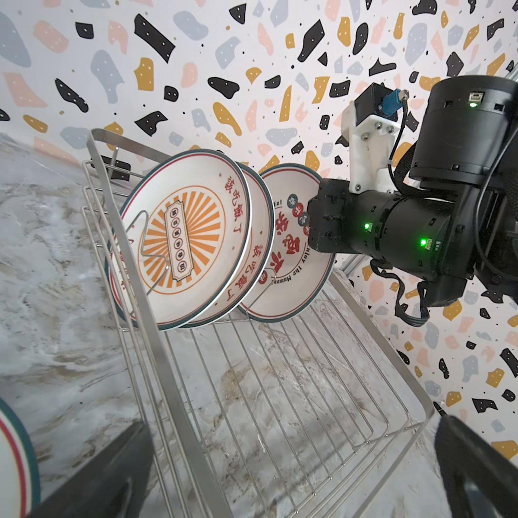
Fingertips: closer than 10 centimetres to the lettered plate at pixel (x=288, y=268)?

nope

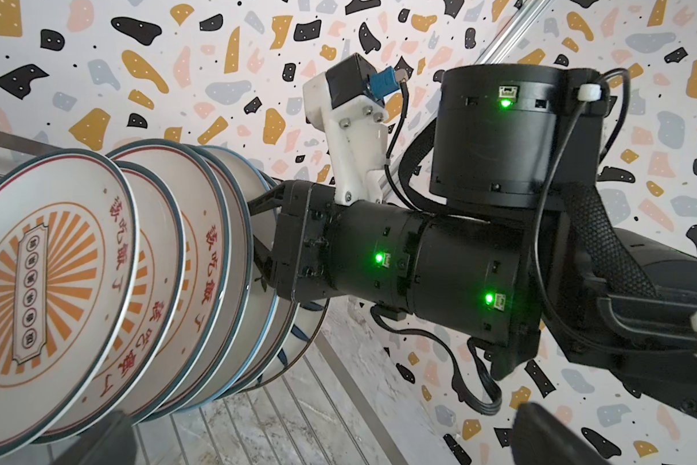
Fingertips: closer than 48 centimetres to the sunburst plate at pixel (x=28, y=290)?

yep

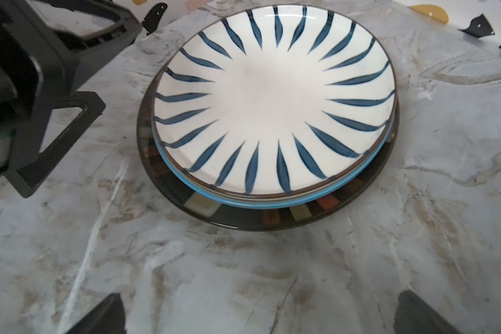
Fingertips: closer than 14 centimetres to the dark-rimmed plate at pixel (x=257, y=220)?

yep

